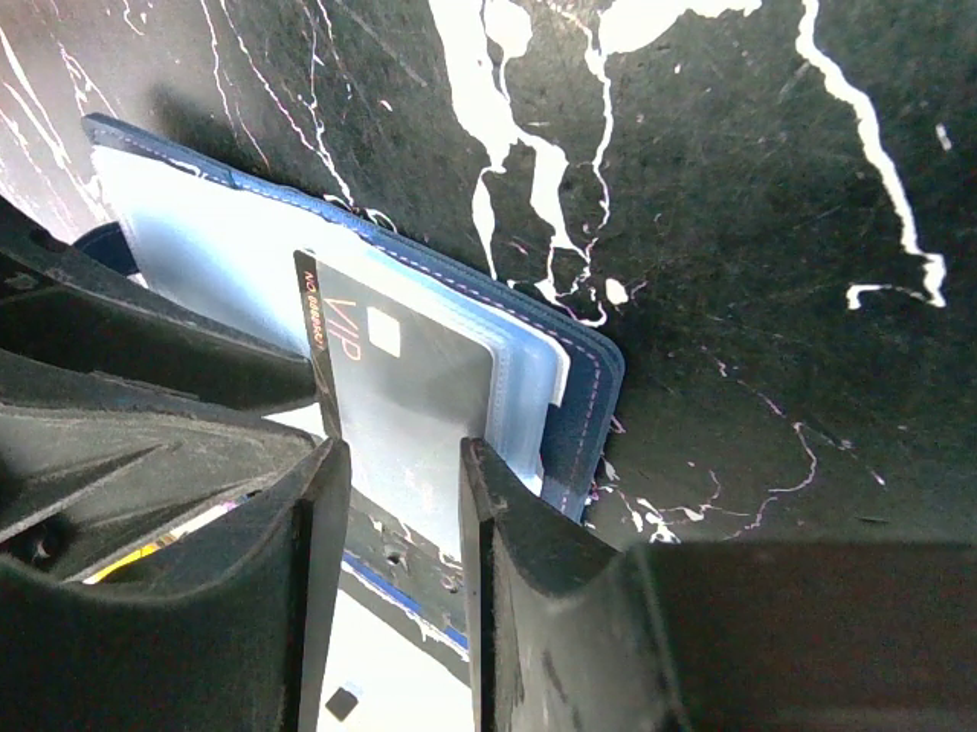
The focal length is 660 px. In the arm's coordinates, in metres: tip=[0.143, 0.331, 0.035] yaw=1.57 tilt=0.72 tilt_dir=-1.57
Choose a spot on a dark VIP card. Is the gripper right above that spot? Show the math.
Dark VIP card: at (403, 372)
Where the gripper would land: (435, 417)
Gap right in the image ≈ -0.010 m
Gap up in the image ≈ 0.008 m
Image right, in the arm's axes = (cos(yaw), sin(yaw)) = (cos(1.57), sin(1.57)) = (0.001, 1.000)
Image up, in the arm's axes = (-sin(yaw), cos(yaw)) = (-1.000, 0.001)
Move = gap right × image right + gap up × image up = -0.010 × (0.001, 1.000) + 0.008 × (-1.000, 0.001) = (-0.008, -0.010) m
Goal = tip + move = (0.143, 0.331) + (-0.008, -0.010) = (0.135, 0.321) m
Length of the move = √((-0.008)² + (-0.010)²) = 0.013 m
Lined up (within 0.02 m)? 0.013 < 0.02, so yes
